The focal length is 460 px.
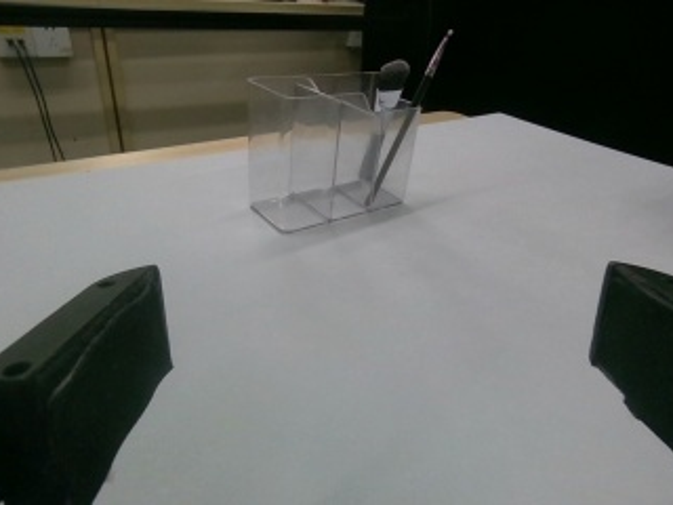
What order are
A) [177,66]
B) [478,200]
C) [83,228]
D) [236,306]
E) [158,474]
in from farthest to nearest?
[177,66], [478,200], [83,228], [236,306], [158,474]

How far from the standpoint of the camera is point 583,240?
37.4 cm

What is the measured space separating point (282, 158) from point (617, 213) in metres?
0.322

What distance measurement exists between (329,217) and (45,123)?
4.144ft

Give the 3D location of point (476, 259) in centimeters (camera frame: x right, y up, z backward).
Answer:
(10.2, -0.5, -33.3)

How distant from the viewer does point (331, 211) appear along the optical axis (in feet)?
1.171

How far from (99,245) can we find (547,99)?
3.784 feet

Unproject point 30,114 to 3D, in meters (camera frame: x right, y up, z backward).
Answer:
(-0.836, 0.376, -1.234)

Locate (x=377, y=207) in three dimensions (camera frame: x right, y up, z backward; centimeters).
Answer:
(3.5, 3.8, -38.8)

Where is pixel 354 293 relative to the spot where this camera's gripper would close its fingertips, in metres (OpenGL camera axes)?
(0.002, -0.018, -0.172)

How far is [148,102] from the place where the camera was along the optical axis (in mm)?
1442

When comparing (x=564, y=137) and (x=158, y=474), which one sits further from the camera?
(x=564, y=137)

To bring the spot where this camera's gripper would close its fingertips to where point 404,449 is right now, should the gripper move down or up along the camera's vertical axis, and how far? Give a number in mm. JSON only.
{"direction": "down", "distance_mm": 76}

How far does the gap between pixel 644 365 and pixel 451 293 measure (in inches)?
8.51

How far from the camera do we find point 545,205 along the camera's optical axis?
0.429m

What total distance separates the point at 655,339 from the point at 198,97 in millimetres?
1643

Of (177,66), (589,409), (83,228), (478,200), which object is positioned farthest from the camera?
(177,66)

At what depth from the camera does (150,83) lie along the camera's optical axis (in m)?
1.419

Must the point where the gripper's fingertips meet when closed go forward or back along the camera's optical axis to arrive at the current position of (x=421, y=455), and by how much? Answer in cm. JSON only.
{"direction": "forward", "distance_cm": 7.8}

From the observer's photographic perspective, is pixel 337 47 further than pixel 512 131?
Yes

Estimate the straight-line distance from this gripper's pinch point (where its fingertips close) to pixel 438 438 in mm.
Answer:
119

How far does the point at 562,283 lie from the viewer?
0.317 metres

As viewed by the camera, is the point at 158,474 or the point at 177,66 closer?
the point at 158,474

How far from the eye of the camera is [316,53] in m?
1.754

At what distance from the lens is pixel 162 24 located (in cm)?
102.3

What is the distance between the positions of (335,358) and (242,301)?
6.9 centimetres

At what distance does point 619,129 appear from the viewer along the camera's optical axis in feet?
3.308
